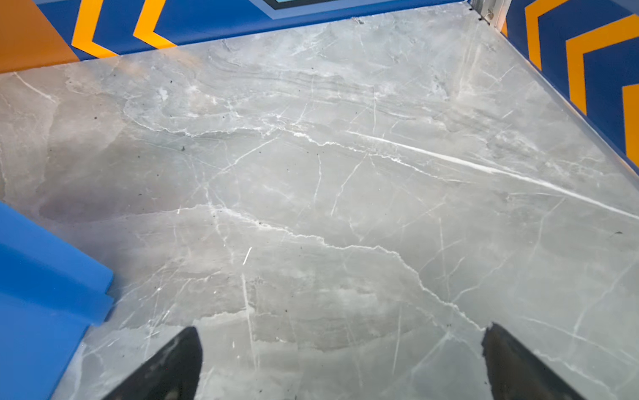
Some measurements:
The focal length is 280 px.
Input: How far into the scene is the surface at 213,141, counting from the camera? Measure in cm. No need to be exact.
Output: 27 centimetres
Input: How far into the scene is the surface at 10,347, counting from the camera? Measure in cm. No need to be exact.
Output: 15 centimetres
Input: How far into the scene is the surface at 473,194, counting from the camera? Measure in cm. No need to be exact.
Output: 20 centimetres
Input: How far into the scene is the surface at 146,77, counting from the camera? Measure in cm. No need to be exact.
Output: 34 centimetres
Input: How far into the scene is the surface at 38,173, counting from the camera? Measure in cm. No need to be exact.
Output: 27 centimetres
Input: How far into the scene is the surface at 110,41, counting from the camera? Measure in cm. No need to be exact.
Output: 40 centimetres
